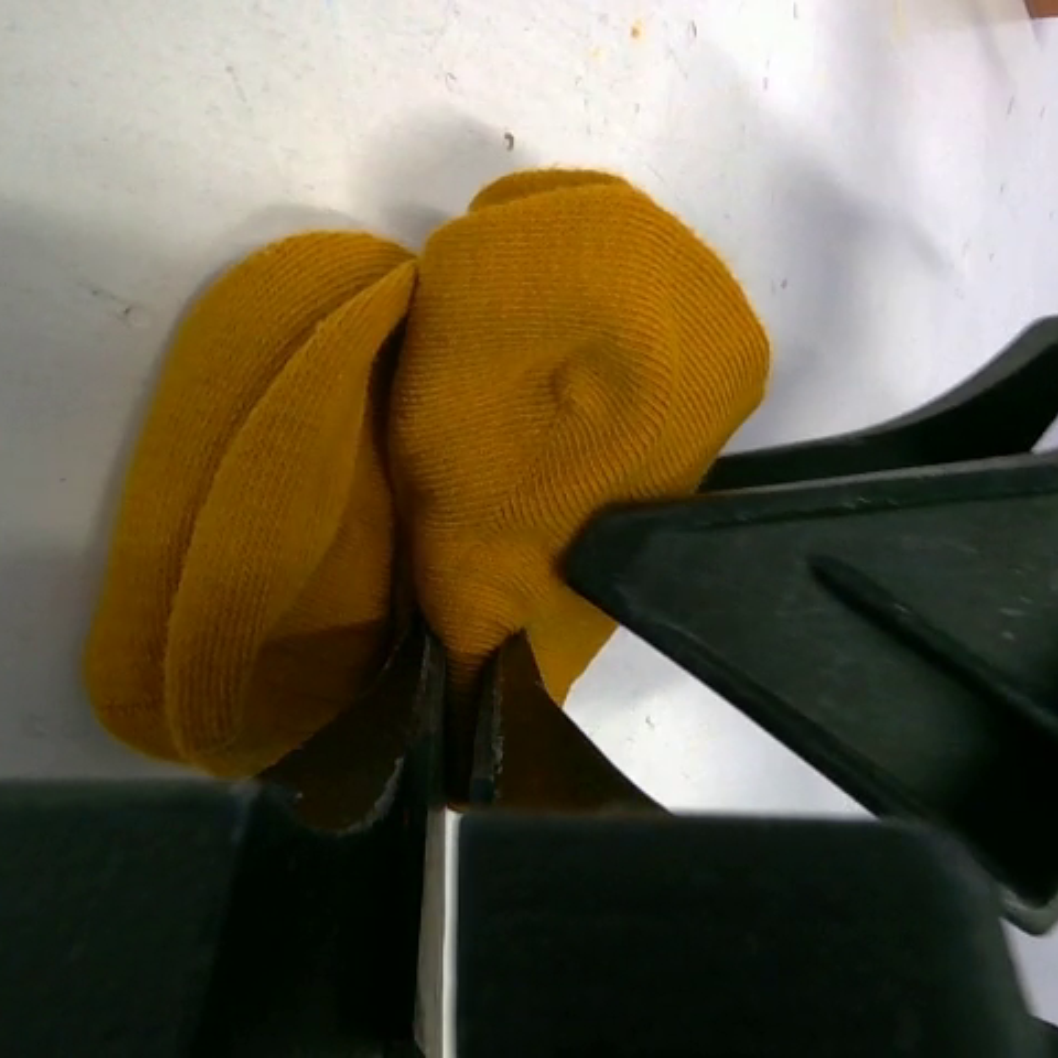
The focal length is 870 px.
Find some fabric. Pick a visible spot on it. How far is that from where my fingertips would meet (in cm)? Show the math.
Where the fingertips would meet: pixel (475, 637), depth ≈ 14.9 cm
Fabric: pixel (373, 408), depth ≈ 12.5 cm
Ahead = object depth − fingertip depth = 12.5 − 14.9 = -2.4 cm
Right of the fingertips ≈ -1.4 cm
Down from the fingertips ≈ -3.6 cm
Straight-line distance = √(ahead² + right² + down²) = √((-2.4)² + (-1.4)² + (-3.6)²) = 4.5 cm
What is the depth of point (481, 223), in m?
0.11
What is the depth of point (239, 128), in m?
0.11
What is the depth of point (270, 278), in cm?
11.2
